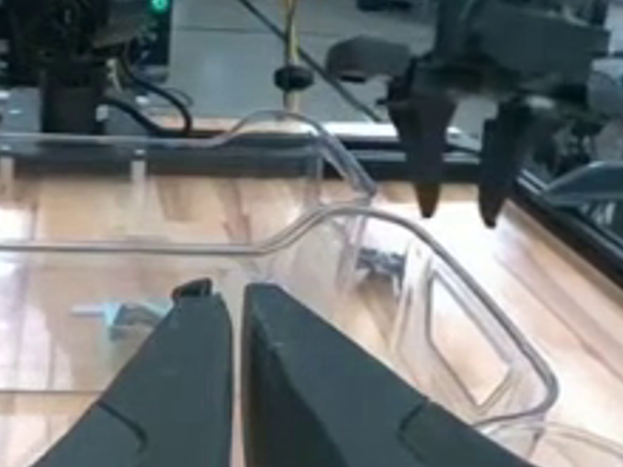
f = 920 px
pixel [525, 159]-pixel [63, 465] closer to camera = Pixel [63, 465]
further back: pixel [233, 196] or pixel [77, 352] = Pixel [233, 196]
pixel [77, 352] to pixel [109, 437] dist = 42.8 cm
pixel [72, 321] camera range = 48.1 cm
camera depth of pixel [109, 437] = 6.7 cm
measured depth of pixel [60, 267] = 46.7 cm
range pixel [63, 465] to pixel [72, 321] = 43.4 cm
